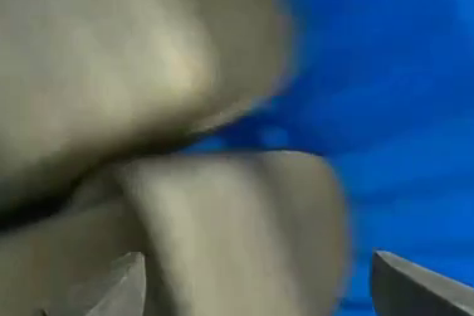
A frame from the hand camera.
how much further does the gripper need to advance to be level with the black slide @ (231, 252)
Report lengths in cm. Roughly is fine. Say it as you would aloud.

four centimetres

